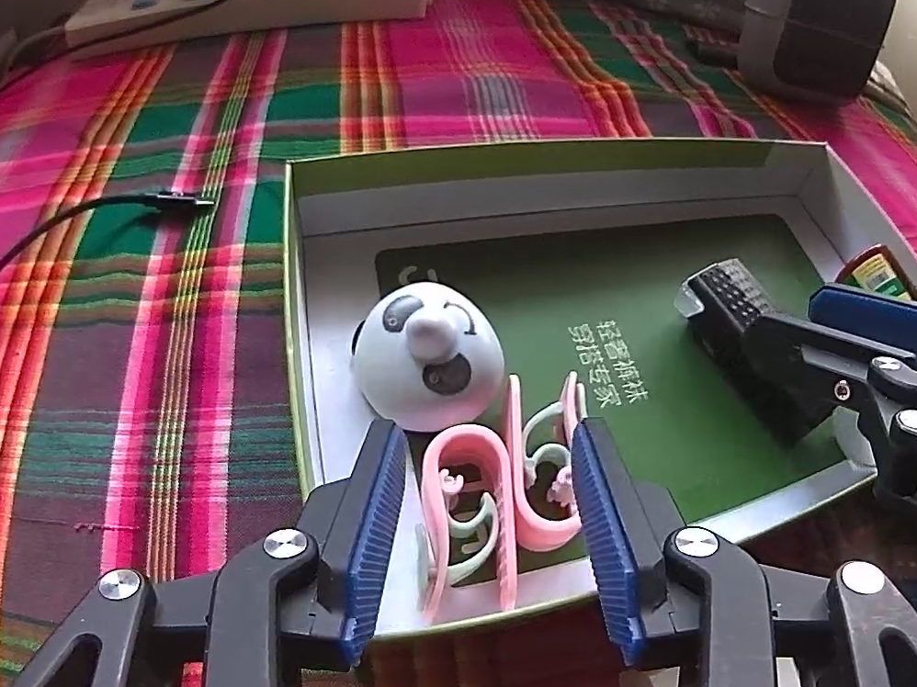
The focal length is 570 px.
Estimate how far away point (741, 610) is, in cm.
6.1
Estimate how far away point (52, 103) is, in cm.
25.7
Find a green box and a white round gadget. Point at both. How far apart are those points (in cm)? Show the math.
Green box: pixel (564, 239), depth ≈ 21.8 cm
White round gadget: pixel (426, 351), depth ≈ 15.1 cm
Offset in the image plane ≈ 5.9 cm
Depth offset = 21.8 − 15.1 = 6.7 cm
Straight-line distance = √(offset in the image plane² + depth offset²) = √(5.9² + 6.7²) = 8.9 cm
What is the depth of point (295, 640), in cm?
6.4
